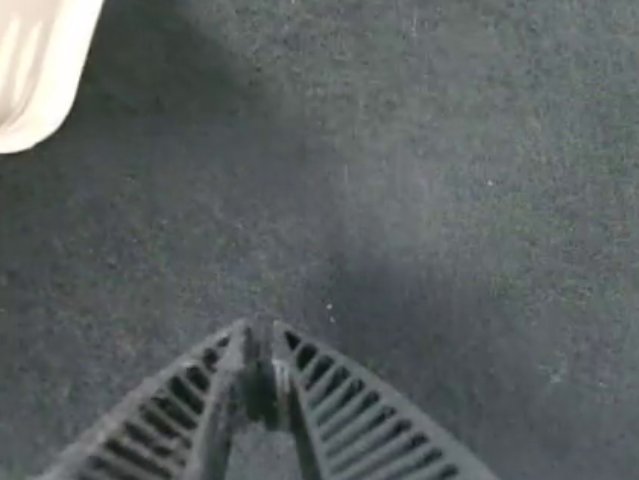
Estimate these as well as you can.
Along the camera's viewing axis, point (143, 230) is 17 cm out.
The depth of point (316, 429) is 10 cm.
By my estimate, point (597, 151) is 19 cm from the camera.
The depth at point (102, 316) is 16 cm.
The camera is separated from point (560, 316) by 18 cm.
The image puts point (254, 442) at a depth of 16 cm.
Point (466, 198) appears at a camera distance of 18 cm.
